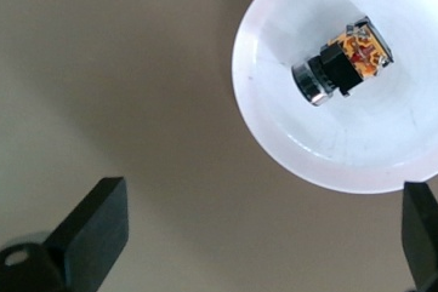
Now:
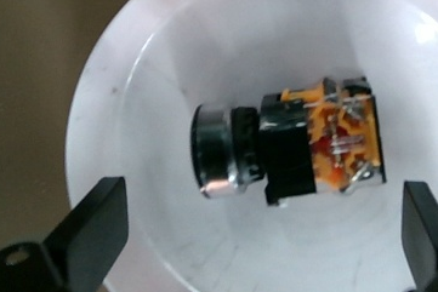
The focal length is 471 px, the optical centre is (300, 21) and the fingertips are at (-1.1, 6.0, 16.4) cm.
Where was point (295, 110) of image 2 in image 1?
[335, 47]
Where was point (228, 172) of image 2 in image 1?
[319, 90]
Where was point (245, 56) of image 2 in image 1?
[304, 32]
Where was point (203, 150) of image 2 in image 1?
[304, 86]
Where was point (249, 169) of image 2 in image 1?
[327, 83]
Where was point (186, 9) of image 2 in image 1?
[265, 23]
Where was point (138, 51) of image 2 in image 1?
[252, 54]
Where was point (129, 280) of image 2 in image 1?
[308, 169]
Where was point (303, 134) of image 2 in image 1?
[343, 56]
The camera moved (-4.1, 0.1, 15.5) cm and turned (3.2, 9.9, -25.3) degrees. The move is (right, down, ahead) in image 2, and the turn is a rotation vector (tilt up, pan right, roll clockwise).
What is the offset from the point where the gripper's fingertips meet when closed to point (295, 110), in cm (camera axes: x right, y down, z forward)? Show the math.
Match in image 1: (335, 47)
Lens distortion: small
Without the rotation = (335, 47) rotated by (-3.2, -9.9, 25.3) degrees = (236, 68)
Disparity in x = 236 - 295 = -59 px
Pixels from centre = 236 - 300 = -64 px
Depth = (focal length × move right - pixels from centre × move ahead) / disparity = (471 × (-4.1) - (-64) × 15.5) / (-59) = (-1931.1 - (-992)) / (-59) = -939.1 / (-59) = 15.9 cm
Right of the camera = (x - centre x) × depth / focal length = (295 - 300) × 15.9 / 471 = -0.2 cm
Down from the camera = (y - centre y) × depth / focal length = (110 - 21) × 15.9 / 471 = 3.0 cm
From the fingertips = (right, down, depth) - fingertips = (-0.2, 3.0, 15.9) - (-1.1, 6.0, 16.4) = (0.9, -3.0, -0.5) cm
Between the fingers? no
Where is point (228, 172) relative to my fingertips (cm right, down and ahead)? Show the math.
Match in image 1: (319, 90)
Lens distortion: small
Without the rotation = (319, 90) rotated by (-3.2, -9.9, 25.3) degrees = (202, 101)
Disparity in y = 101 - 172 = -71 px
Pixels from centre = 101 - 21 = 80 px
Depth = (focal length × move down - pixels from centre × move ahead) / disparity = (471 × 0.1 - 80 × 15.5) / (-71) = (47.1 - 1240) / (-71) = -1192.9 / (-71) = 16.8 cm
Right of the camera = (x - centre x) × depth / focal length = (228 - 300) × 16.8 / 471 = -2.6 cm
Down from the camera = (y - centre y) × depth / focal length = (172 - 21) × 16.8 / 471 = 5.4 cm
From the fingertips = (right, down, depth) - fingertips = (-2.6, 5.4, 16.8) - (-1.1, 6.0, 16.4) = (-1.5, -0.6, 0.4) cm
Between the fingers? yes
